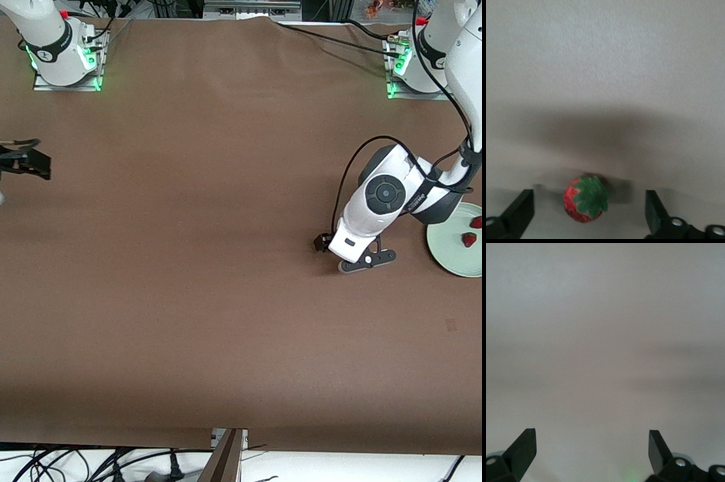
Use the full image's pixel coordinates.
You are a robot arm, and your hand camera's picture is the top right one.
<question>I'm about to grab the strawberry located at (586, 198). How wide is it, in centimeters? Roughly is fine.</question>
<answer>3 cm</answer>
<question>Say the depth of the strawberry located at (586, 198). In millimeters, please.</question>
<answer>136 mm</answer>
